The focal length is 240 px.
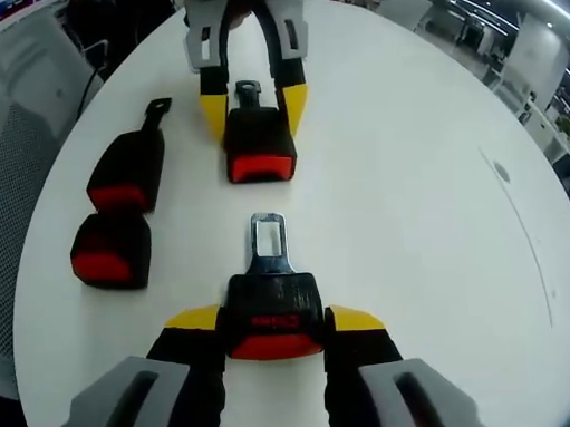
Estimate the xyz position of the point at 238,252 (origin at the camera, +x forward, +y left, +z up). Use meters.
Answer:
(0.153, 0.031, -0.026)

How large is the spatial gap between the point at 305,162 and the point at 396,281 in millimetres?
127

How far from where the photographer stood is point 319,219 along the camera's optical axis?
17.7 cm

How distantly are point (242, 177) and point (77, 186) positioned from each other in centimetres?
16.2

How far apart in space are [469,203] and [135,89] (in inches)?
17.78

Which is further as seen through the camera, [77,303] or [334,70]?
[334,70]

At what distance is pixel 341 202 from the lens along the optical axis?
189 millimetres

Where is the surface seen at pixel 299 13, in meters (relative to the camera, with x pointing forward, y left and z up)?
(0.134, -0.015, 0.153)

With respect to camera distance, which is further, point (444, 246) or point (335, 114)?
point (335, 114)

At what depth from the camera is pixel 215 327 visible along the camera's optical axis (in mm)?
85

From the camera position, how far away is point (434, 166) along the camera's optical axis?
242 millimetres

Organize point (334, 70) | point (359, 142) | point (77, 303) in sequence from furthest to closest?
point (334, 70)
point (359, 142)
point (77, 303)

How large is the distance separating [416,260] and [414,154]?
13.7 centimetres

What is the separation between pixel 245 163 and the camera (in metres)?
0.161

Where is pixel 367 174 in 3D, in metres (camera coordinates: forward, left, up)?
(0.212, -0.078, 0.036)

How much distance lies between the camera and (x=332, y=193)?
0.633 feet

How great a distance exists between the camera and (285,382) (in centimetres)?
11.2

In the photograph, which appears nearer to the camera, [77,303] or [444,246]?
[77,303]

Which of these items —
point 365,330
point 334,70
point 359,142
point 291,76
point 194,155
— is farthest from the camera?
point 334,70

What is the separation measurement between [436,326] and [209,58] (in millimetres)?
266

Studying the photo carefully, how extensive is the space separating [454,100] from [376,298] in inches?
18.74

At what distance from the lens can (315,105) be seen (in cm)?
25.5

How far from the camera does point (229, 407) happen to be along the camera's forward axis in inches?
3.86
